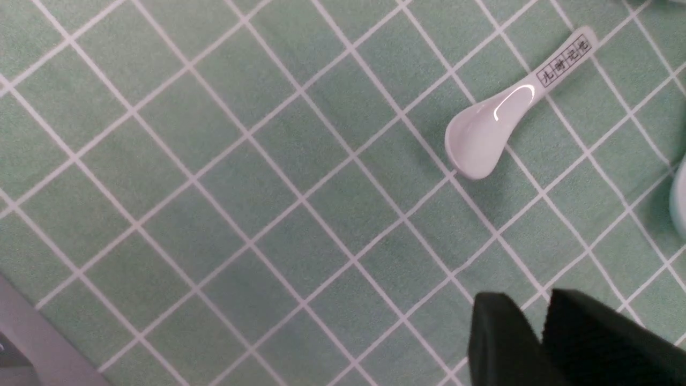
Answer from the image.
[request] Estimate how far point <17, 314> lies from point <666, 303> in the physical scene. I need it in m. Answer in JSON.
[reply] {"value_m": 0.399}
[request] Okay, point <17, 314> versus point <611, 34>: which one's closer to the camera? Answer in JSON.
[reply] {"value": "point <17, 314>"}
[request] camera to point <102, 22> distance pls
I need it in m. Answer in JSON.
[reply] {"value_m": 0.263}
